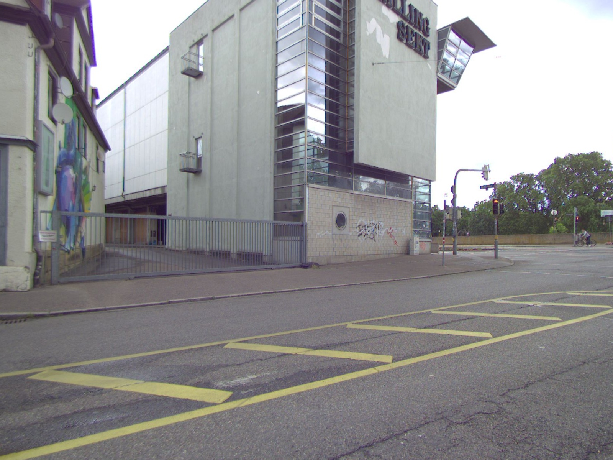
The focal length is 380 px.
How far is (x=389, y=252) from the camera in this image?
2262 centimetres

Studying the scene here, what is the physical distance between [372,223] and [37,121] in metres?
15.8

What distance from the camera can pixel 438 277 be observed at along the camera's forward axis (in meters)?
12.5

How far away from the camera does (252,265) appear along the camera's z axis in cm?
1525

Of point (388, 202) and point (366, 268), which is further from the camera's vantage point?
point (388, 202)

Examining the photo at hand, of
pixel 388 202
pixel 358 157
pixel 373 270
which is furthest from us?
pixel 388 202

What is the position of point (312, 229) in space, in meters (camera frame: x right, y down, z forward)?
(0.29, -0.05, 17.97)

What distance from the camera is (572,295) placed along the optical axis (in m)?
8.46

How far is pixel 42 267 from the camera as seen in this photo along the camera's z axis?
10.8 meters

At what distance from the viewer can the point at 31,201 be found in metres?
10.0

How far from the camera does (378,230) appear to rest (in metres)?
21.8

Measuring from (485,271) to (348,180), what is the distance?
861 centimetres

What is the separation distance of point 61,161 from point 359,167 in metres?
13.6

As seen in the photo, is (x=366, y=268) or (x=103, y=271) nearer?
(x=103, y=271)

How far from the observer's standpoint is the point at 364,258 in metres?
19.2

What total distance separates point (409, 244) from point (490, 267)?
8019mm

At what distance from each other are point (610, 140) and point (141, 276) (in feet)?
156

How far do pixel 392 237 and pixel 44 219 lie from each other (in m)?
17.4

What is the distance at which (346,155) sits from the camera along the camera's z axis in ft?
66.8

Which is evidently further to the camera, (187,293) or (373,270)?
(373,270)

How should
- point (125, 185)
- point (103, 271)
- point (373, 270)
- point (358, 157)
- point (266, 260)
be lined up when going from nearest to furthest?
point (103, 271) → point (373, 270) → point (266, 260) → point (358, 157) → point (125, 185)

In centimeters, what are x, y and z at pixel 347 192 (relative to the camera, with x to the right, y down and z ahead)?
(216, -190, 1979)

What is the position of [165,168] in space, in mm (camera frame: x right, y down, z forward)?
(-10301, -4349, 27589)
